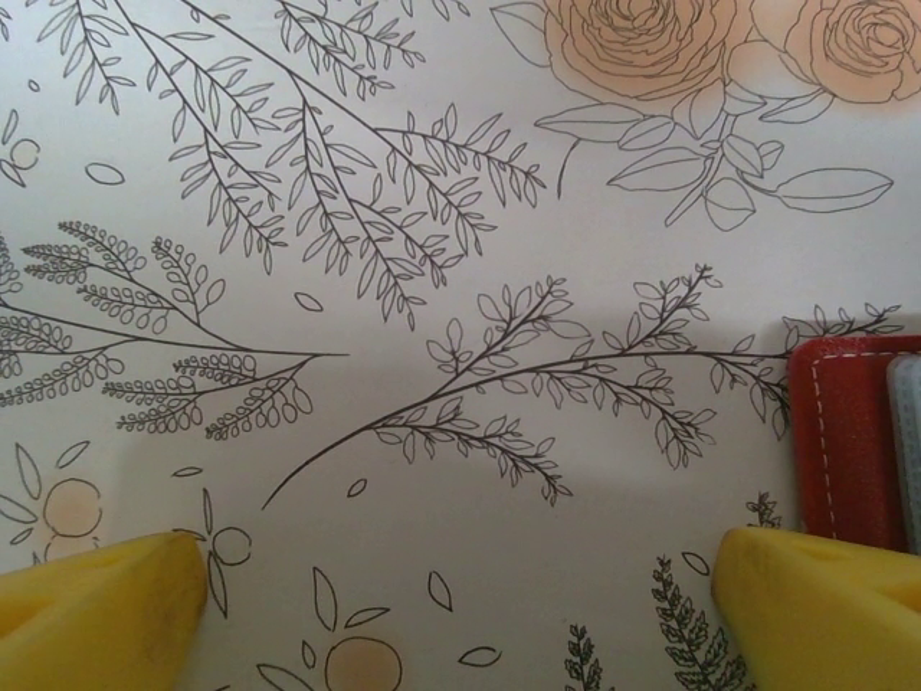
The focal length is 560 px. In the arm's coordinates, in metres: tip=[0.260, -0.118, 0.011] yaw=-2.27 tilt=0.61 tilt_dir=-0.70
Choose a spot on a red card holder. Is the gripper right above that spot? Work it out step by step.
Red card holder: pixel (839, 395)
Where the gripper would land: (476, 551)
Offset right in the picture: about 0.058 m
Offset up in the picture: about 0.024 m
Picture right, in the arm's axes = (cos(yaw), sin(yaw)) = (cos(-2.27), sin(-2.27)) = (-0.644, -0.765)
Picture up, in the arm's axes = (-sin(yaw), cos(yaw)) = (0.765, -0.644)
Move = offset right * picture right + offset up * picture up = 0.058 * (-0.644, -0.765) + 0.024 * (0.765, -0.644) = (-0.019, -0.060) m
New position = tip + move = (0.260, -0.118) + (-0.019, -0.060) = (0.241, -0.178) m
Length of the move = sqrt((-0.019)^2 + (-0.060)^2) = 0.063 m
Lined up (within 0.02 m)? 0.063 >= 0.02, so no
